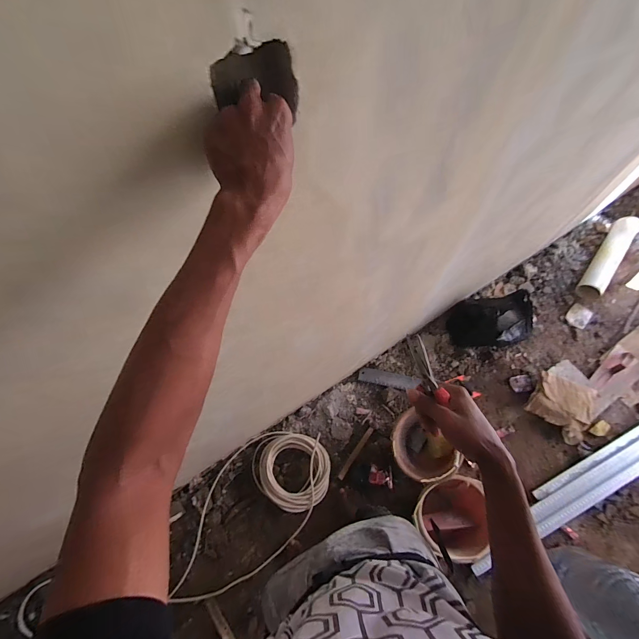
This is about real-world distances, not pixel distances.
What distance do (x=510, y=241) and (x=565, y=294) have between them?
0.743 meters

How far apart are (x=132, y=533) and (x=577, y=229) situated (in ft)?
8.268

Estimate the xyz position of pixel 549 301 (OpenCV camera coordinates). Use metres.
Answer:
(1.256, -0.096, 1.682)

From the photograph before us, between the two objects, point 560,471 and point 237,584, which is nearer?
point 237,584

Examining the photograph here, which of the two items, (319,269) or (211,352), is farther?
(319,269)

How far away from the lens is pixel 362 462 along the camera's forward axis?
136.0 centimetres

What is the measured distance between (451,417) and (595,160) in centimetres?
116.6

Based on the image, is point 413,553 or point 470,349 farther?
point 470,349

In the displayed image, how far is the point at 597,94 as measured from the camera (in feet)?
2.247

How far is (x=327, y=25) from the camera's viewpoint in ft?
0.912

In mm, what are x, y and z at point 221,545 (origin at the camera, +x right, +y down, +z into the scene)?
(-399, 919, 1254)

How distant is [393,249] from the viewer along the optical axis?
720mm

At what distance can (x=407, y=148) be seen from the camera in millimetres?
469

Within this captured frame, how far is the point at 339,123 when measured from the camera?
0.373 m

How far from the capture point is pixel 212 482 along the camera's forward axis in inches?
52.70

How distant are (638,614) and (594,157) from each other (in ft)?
4.437

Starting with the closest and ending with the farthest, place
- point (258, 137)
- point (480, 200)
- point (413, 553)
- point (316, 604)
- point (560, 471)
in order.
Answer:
point (258, 137), point (316, 604), point (413, 553), point (480, 200), point (560, 471)

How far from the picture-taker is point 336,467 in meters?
1.360

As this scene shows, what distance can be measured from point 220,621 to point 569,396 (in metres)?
1.693

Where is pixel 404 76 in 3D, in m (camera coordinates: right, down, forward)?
(0.102, -0.291, 0.370)

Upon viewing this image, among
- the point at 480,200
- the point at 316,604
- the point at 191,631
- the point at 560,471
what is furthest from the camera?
the point at 560,471

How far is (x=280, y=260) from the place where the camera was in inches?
20.09

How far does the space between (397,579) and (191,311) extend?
42.7 centimetres
